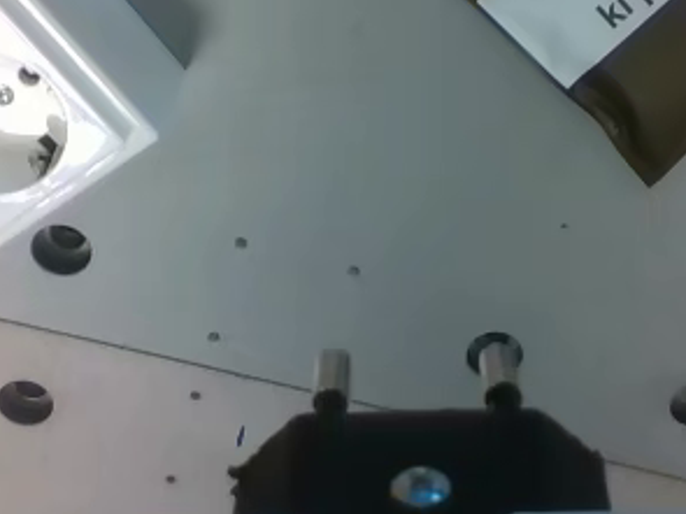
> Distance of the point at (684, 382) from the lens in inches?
17.8 inches
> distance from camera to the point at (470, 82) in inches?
15.8 inches
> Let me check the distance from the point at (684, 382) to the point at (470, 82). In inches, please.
4.9 inches
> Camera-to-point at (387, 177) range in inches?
16.5 inches
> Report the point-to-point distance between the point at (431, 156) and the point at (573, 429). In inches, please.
4.3 inches
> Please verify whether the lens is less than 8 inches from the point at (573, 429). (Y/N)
N
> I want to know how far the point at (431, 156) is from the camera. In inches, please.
16.3 inches
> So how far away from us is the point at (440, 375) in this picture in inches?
17.8 inches
